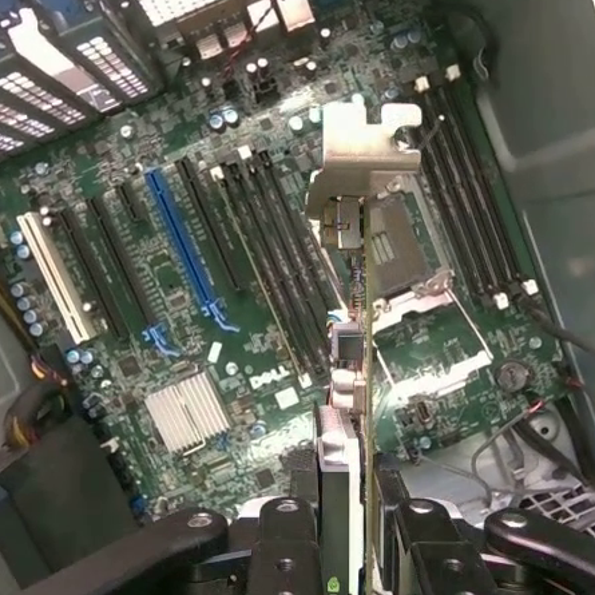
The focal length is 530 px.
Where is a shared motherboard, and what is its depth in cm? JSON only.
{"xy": [169, 260], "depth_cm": 34.0}
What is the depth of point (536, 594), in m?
0.095
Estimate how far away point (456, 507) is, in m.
0.382
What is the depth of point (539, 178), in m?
0.304
